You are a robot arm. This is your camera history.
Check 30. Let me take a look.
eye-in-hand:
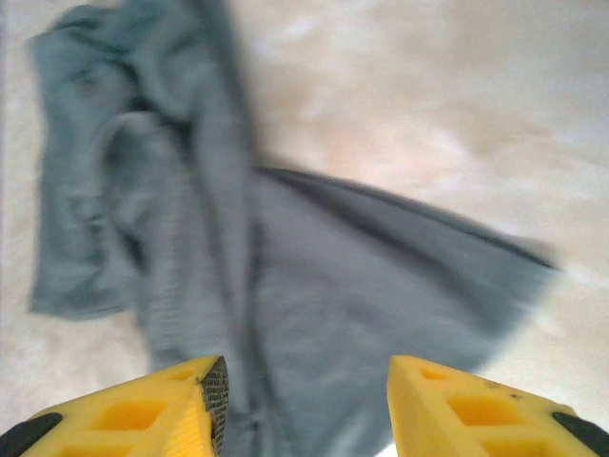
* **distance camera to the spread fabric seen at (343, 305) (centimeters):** 23
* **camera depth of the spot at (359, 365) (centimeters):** 22
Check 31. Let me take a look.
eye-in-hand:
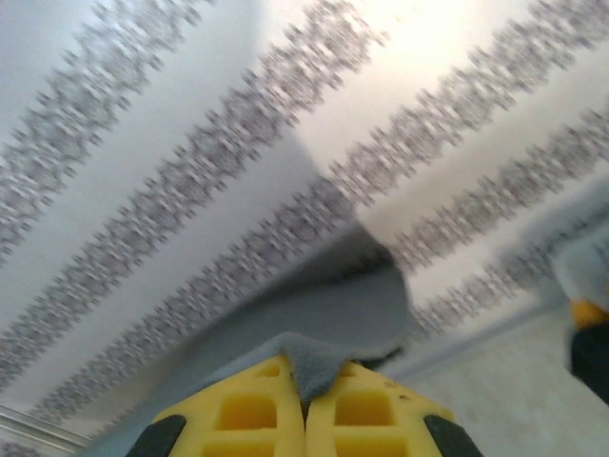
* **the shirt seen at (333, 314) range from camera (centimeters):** 47
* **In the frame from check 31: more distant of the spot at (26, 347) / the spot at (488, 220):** spot at (26, 347)
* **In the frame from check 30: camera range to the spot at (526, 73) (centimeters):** 18
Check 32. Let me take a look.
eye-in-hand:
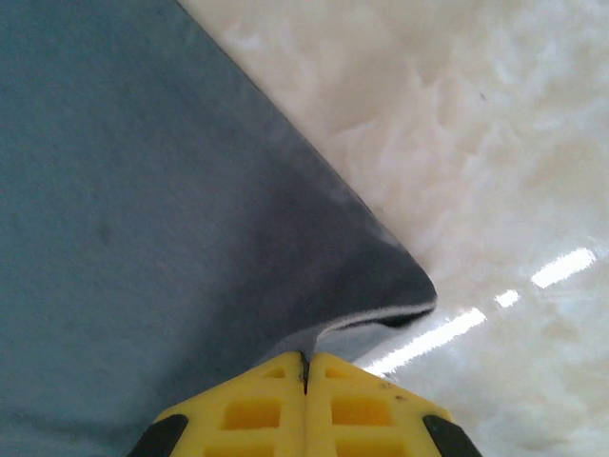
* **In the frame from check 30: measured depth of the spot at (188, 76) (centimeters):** 25
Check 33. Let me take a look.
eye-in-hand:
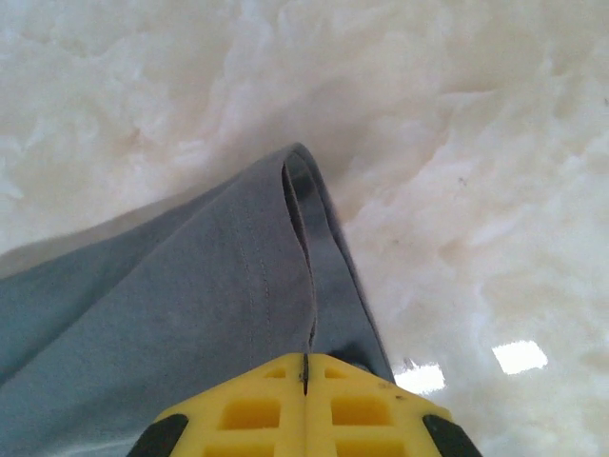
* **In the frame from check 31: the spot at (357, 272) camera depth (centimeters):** 53
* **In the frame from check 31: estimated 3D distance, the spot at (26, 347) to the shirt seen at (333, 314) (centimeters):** 55
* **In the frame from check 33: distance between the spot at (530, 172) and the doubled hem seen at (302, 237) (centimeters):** 10
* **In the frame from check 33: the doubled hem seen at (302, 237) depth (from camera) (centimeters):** 18
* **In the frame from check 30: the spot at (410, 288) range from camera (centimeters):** 21
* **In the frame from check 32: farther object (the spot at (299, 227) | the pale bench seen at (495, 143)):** spot at (299, 227)
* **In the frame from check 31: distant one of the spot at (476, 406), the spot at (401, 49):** spot at (476, 406)
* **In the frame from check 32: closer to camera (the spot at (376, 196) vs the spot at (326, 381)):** spot at (326, 381)
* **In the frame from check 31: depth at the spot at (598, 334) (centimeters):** 36
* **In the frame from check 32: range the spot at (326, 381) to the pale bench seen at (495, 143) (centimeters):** 13
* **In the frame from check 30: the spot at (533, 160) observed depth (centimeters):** 18
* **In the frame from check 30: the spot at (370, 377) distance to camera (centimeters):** 22
